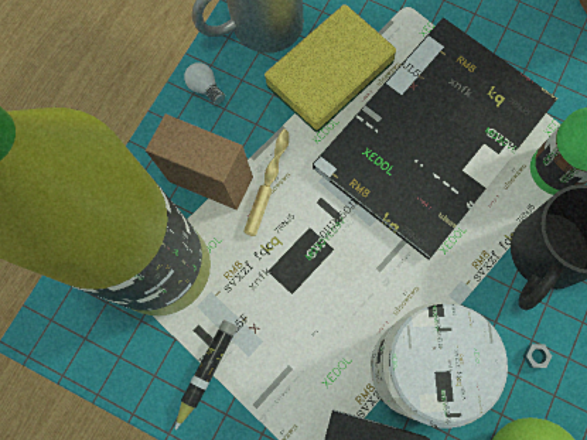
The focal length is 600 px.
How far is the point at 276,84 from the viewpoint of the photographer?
0.564m

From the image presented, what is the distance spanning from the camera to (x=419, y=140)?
0.554m

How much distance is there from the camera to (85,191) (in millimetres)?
299

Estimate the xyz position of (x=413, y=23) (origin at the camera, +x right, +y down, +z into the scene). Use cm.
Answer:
(12.3, -20.0, 60.3)

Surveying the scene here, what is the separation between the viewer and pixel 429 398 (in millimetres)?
378

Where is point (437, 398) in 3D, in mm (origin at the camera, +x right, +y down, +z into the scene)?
(92, 114, 377)

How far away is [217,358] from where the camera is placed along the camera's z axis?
0.512 metres

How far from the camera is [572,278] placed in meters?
0.469

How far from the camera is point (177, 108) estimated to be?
59.0cm

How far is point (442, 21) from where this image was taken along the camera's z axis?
0.586 meters

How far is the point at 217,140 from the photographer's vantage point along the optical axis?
0.492 metres
